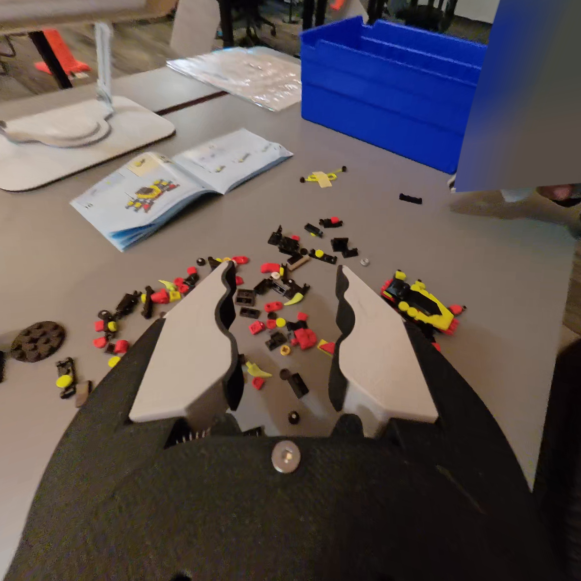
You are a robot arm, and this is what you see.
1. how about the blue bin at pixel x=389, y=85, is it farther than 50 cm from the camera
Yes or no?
No
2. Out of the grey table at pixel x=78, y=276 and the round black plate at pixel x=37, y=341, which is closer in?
The round black plate
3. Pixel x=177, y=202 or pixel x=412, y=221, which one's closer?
Pixel x=177, y=202
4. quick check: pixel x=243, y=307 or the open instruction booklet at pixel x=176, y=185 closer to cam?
Pixel x=243, y=307
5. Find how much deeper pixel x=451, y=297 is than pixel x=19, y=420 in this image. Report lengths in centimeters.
8.0 cm
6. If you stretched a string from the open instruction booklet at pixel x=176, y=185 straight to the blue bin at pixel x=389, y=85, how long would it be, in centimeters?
30.5 cm
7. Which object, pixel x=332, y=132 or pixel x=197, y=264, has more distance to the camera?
Pixel x=332, y=132
